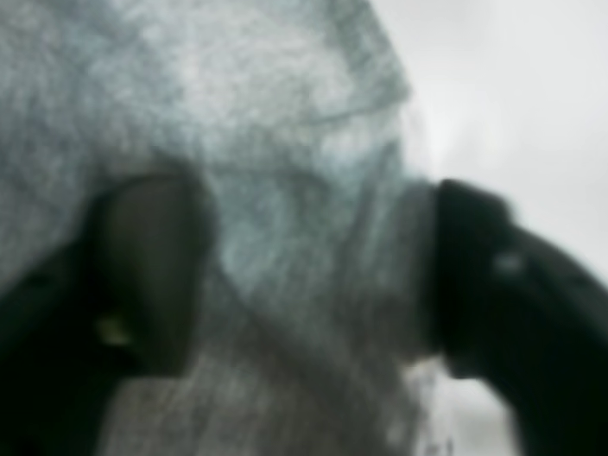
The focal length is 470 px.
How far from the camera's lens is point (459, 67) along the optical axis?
0.14 m

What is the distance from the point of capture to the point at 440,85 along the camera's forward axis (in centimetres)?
13.7

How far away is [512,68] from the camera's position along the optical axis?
0.14m

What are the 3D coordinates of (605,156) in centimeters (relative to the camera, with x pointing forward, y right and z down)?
(13.8, 8.9, -2.1)

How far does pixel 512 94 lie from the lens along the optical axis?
0.14 m

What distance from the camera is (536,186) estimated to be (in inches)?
5.37

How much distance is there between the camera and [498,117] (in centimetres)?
13.7

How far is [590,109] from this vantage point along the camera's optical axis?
13.9 centimetres

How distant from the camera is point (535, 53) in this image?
139 mm

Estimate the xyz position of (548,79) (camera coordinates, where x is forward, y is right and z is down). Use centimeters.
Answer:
(13.9, 7.2, -4.4)

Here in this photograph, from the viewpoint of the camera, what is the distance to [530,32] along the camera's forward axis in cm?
14.0
